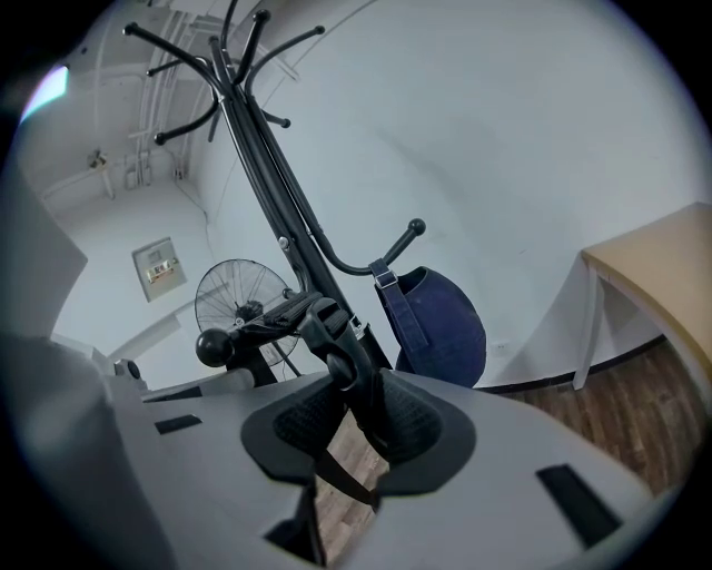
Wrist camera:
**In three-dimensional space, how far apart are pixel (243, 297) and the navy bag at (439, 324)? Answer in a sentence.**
The real-world distance between pixel (243, 297) and the navy bag at (439, 324) is approximately 1.292 m.

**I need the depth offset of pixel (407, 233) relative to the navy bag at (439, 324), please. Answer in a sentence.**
Relative to the navy bag at (439, 324), pixel (407, 233) is further back by 0.028 m.

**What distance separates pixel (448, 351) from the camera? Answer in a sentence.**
The estimated depth of pixel (448, 351) from the camera is 0.171 m.

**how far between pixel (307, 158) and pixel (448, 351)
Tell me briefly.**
Straight-line distance, pixel (307, 158) to pixel (448, 351): 0.971 m.

